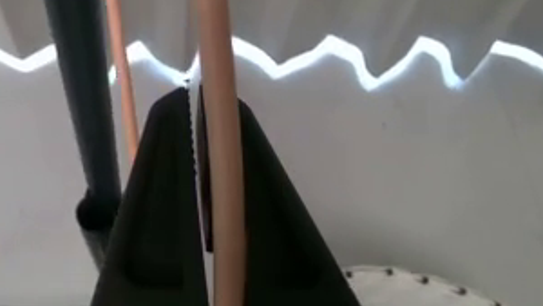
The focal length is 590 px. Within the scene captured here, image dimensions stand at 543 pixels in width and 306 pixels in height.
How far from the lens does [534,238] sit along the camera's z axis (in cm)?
127.5

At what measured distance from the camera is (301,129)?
1.279 m

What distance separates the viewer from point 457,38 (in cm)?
132.1

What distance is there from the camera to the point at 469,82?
140.5cm

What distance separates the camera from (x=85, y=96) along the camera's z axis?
0.240 metres

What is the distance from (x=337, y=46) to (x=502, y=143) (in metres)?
0.398

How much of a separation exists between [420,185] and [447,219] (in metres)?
0.083

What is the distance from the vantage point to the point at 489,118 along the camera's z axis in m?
1.374

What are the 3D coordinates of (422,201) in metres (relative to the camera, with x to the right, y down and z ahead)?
(0.292, 0.095, 1.263)

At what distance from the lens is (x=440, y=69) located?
139.9 centimetres

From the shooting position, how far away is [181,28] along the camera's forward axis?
1.144m

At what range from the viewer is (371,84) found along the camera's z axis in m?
1.354

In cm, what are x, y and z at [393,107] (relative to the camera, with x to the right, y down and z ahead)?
(25.4, -10.0, 134.1)

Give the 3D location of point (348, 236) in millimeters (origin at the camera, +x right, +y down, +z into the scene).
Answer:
(141, 159, 1199)

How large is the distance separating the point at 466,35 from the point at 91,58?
1207 millimetres

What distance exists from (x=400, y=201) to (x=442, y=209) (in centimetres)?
8.3

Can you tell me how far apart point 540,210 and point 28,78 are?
1.087m

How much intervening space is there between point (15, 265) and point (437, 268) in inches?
31.46
